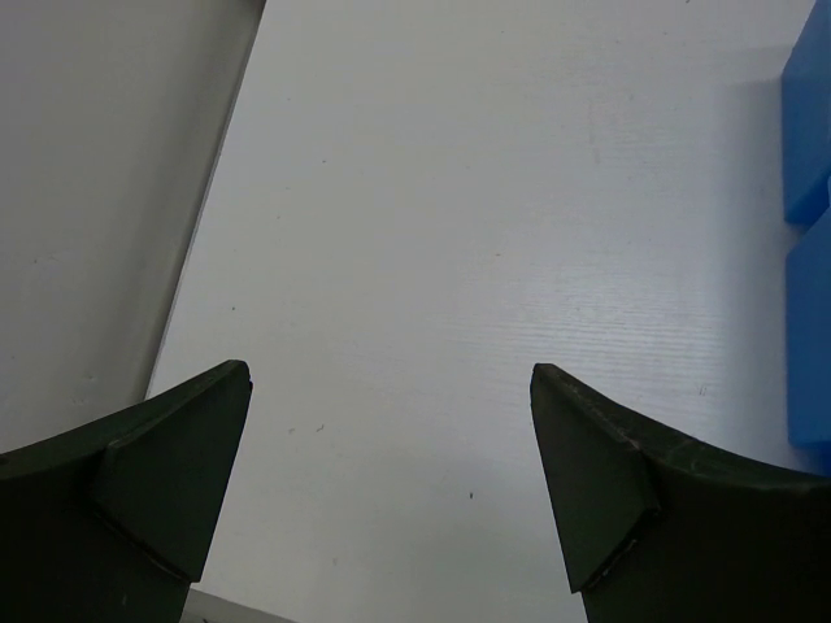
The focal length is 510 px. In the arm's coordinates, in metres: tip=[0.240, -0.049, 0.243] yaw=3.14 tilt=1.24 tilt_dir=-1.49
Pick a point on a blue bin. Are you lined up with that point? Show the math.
Blue bin: at (806, 78)
Spot straight below the gripper: (482, 447)
Offset right in the picture ≈ 0.227 m
Offset up in the picture ≈ 0.219 m
Picture right, in the arm's axes = (cos(yaw), sin(yaw)) = (cos(3.14), sin(3.14)) = (-1.000, 0.002)
Picture up, in the arm's axes = (-sin(yaw), cos(yaw)) = (-0.002, -1.000)
Move = offset right × picture right + offset up × picture up = 0.227 × (-1.000, 0.002) + 0.219 × (-0.002, -1.000) = (-0.227, -0.219) m
Goal = tip + move = (0.240, -0.049) + (-0.227, -0.219) = (0.013, -0.268) m
Length of the move = √((-0.227)² + (-0.219)²) = 0.315 m
Lined up (within 0.02 m)? 0.315 ≥ 0.02, so no
